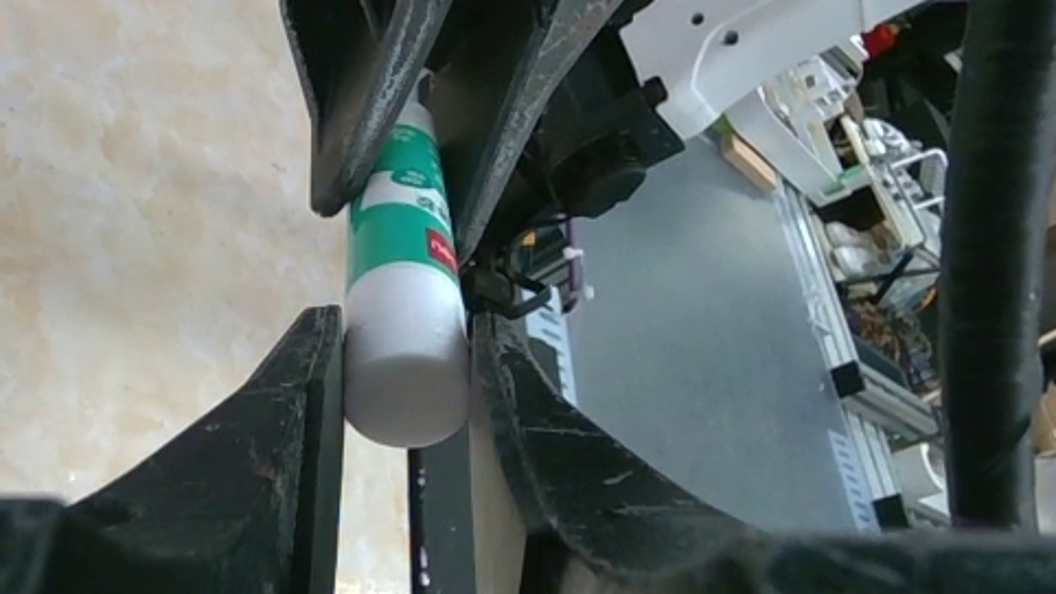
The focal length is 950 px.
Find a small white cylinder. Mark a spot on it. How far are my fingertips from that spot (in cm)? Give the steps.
Where the fingertips would meet: at (403, 340), depth ≈ 14.9 cm
Small white cylinder: at (404, 305), depth ≈ 14.3 cm
Forward = object depth - fingertip depth = 14.3 - 14.9 = -0.6 cm
Right of the fingertips ≈ 0.0 cm
Down from the fingertips ≈ -0.6 cm
Total distance = √(forward² + right² + down²) = √((-0.6)² + 0.0² + (-0.6)²) = 0.8 cm
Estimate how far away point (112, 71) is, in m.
0.45
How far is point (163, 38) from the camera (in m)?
0.48
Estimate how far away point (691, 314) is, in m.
0.73
